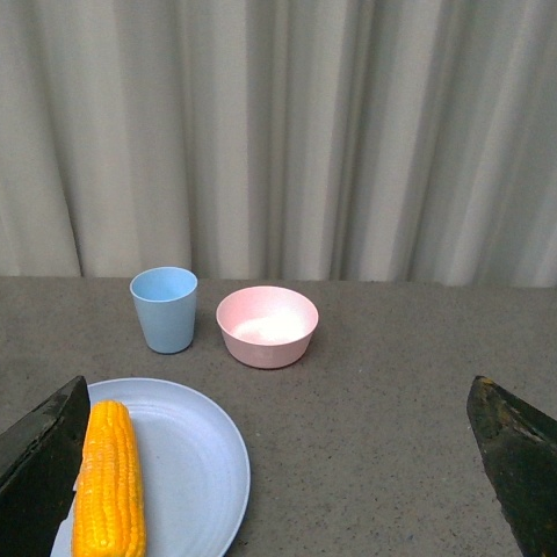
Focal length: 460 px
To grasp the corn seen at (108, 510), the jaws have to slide left.
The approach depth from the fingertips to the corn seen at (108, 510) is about 4.9 inches.
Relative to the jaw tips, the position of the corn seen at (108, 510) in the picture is lower.
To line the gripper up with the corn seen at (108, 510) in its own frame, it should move 3.7 inches to the left and 9.0 inches down.
